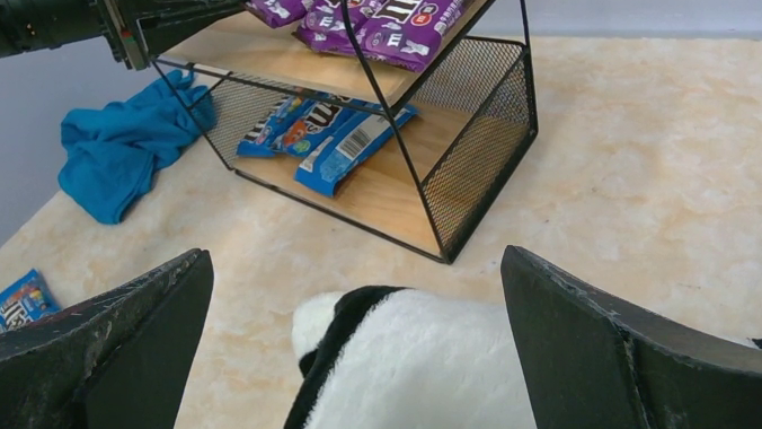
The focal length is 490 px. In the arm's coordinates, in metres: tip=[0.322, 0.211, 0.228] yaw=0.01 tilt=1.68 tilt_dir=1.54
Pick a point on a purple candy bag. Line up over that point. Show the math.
Purple candy bag: pixel (400, 35)
Spot straight below the gripper: (408, 350)
Offset right in the picture ≈ 0.018 m
Offset up in the picture ≈ 0.175 m
Picture right, in the arm's axes = (cos(yaw), sin(yaw)) = (cos(0.01), sin(0.01)) = (1.000, 0.010)
Picture up, in the arm's axes = (-sin(yaw), cos(yaw)) = (-0.010, 1.000)
Move = offset right × picture right + offset up × picture up = 0.018 × (1.000, 0.010) + 0.175 × (-0.010, 1.000) = (0.016, 0.175) m
Target = tip + move = (0.322, 0.211) + (0.016, 0.175) = (0.338, 0.386) m
Distance to move = √(0.016² + 0.175²) = 0.176 m
Lined up before moving (within 0.02 m)? 0.176 ≥ 0.02, so no
